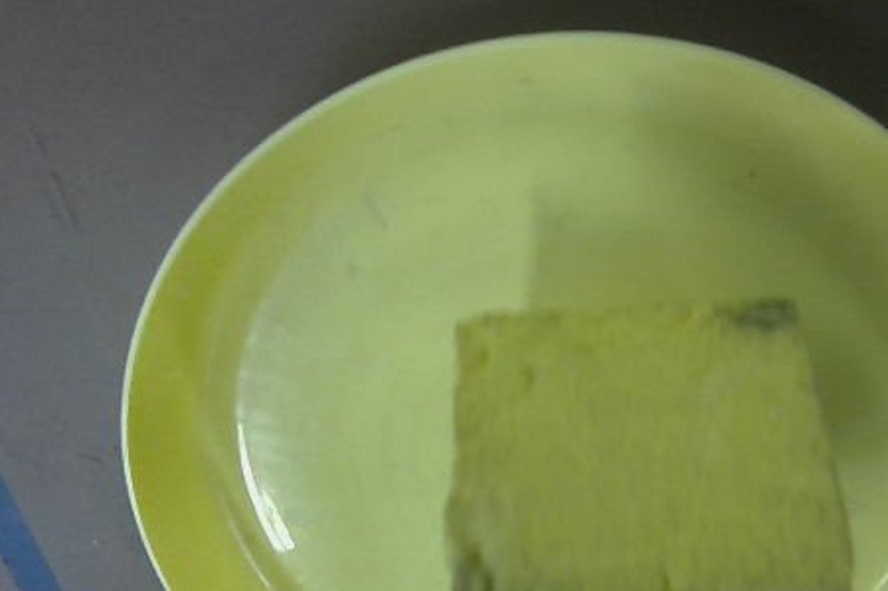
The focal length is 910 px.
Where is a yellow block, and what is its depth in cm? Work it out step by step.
Location: (641, 528)
Opposite edges: (445, 540), (847, 525)
Size in the image = sqrt((847 - 445)^2 + (540 - 525)^2) = 402 px
Actual size ≈ 6.0 cm
Depth = focal length * actual size / size in the image = 910 * 6.0 / 402 = 13.6 cm
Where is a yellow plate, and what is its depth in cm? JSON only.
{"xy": [317, 350], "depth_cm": 19.0}
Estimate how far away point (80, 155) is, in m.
0.173
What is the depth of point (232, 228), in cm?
16.9
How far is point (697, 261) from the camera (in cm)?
18.1
